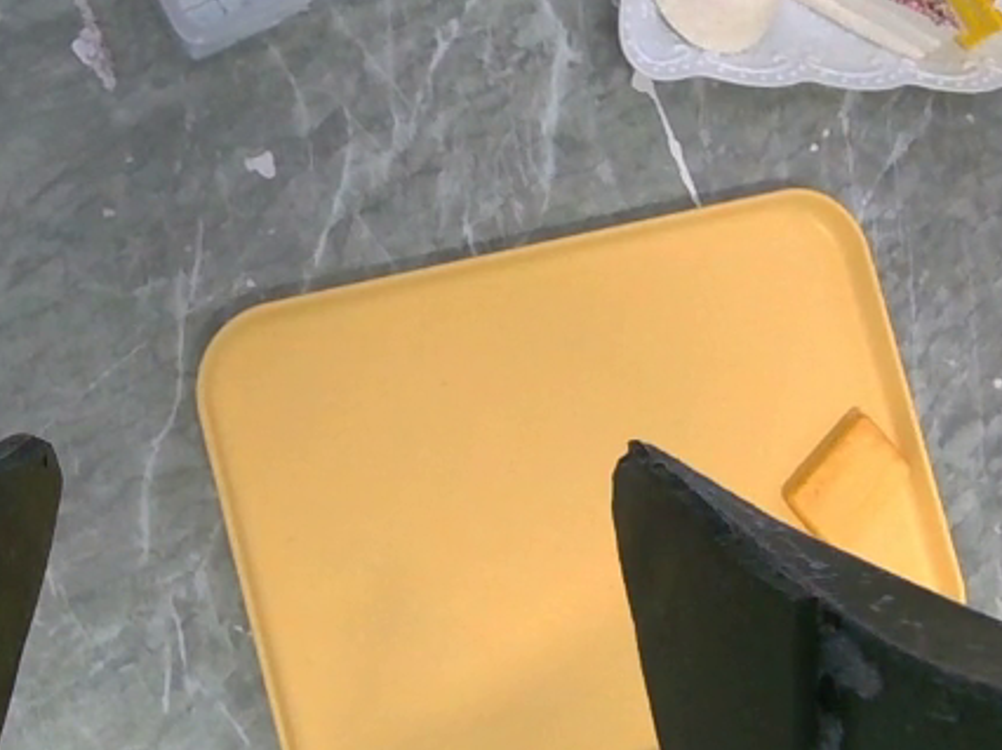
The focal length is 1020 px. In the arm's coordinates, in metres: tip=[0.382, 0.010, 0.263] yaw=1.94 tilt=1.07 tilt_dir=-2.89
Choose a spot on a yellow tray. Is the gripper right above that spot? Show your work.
Yellow tray: pixel (426, 400)
Spot straight below the gripper: (213, 489)
Error right in the image ≈ 0.084 m
Error up in the image ≈ 0.038 m
Image right, in the arm's axes = (cos(yaw), sin(yaw)) = (cos(1.94), sin(1.94)) = (-0.361, 0.933)
Image up, in the arm's axes = (-sin(yaw), cos(yaw)) = (-0.933, -0.361)
Move = error right * image right + error up * image up = 0.084 * (-0.361, 0.933) + 0.038 * (-0.933, -0.361) = (-0.066, 0.065) m
Target = tip + move = (0.382, 0.010) + (-0.066, 0.065) = (0.316, 0.075) m
Distance to move = sqrt((-0.066)^2 + 0.065^2) = 0.093 m
Lined up (within 0.02 m)? 0.093 >= 0.02, so no
